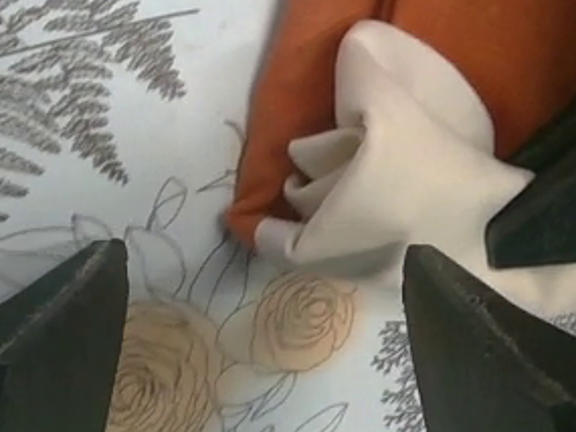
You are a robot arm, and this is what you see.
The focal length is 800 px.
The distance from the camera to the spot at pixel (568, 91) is 18.0 cm.
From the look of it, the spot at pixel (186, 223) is 15.8 cm from the camera.
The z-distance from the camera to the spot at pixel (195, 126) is 15.3 cm.
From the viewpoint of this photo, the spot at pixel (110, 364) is 13.9 cm away.
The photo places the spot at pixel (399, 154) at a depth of 14.9 cm.
